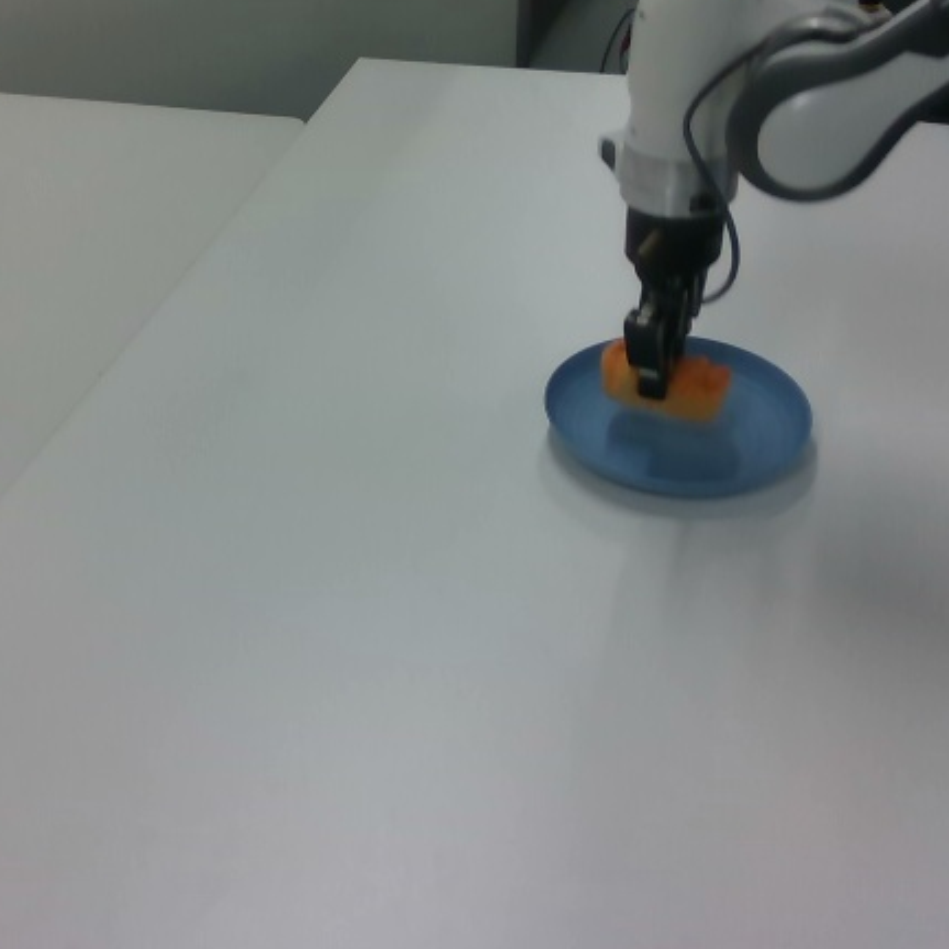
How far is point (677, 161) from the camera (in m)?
0.993
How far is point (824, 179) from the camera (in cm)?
88.0
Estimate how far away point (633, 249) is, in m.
1.066
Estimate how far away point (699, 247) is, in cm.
104.1
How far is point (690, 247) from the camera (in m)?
1.039
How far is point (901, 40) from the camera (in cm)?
83.2
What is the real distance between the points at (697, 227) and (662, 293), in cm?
6.1
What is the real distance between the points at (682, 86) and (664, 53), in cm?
2.7
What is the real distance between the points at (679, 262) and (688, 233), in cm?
2.5
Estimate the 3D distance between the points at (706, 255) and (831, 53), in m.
0.213
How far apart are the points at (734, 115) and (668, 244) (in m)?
0.159
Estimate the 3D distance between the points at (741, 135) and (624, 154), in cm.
14.3
